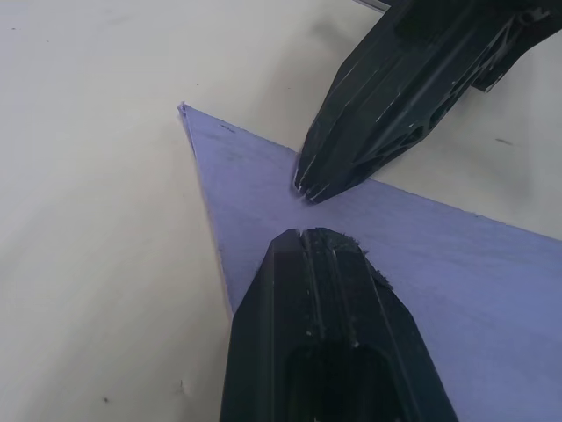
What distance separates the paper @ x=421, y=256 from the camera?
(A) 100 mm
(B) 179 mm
(A)
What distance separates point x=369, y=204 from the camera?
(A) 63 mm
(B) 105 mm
(B)
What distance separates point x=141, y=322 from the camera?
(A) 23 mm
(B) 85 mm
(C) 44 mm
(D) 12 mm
(B)
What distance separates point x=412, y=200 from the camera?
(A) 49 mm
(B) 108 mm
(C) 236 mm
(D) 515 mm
(B)
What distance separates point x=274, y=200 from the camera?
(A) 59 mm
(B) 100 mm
(B)
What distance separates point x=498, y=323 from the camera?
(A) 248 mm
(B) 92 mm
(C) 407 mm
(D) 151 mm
(B)
